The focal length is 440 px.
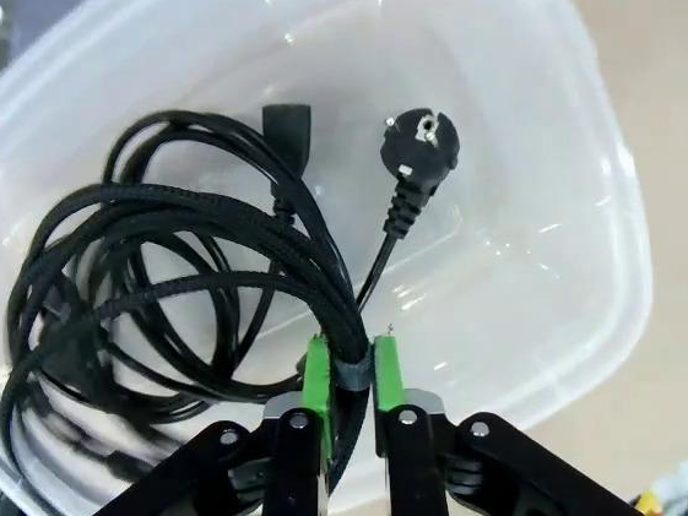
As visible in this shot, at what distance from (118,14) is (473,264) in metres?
0.250

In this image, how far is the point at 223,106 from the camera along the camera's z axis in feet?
0.709

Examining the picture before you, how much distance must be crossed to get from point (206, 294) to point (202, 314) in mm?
13

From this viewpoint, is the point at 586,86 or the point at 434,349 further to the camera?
the point at 434,349

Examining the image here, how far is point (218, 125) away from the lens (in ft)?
0.637

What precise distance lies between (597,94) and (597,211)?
0.391ft

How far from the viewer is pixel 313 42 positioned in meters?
0.207

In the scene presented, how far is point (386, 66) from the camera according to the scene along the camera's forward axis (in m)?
0.215

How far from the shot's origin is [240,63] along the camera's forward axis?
20.6 centimetres

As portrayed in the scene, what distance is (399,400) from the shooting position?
0.118 metres

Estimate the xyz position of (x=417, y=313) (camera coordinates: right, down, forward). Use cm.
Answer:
(4.5, 3.4, 27.1)

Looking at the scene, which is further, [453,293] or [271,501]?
[453,293]

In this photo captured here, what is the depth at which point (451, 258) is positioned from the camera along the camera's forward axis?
255 mm

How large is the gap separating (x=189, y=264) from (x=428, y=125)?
0.143 metres

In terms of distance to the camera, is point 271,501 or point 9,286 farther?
point 9,286

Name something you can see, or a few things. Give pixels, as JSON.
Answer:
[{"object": "smooth-jacketed cable", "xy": [420, 152]}, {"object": "braided black cable", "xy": [124, 269]}]

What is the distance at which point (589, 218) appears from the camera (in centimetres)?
22.9

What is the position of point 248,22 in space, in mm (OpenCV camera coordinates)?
(-48, -117, 196)
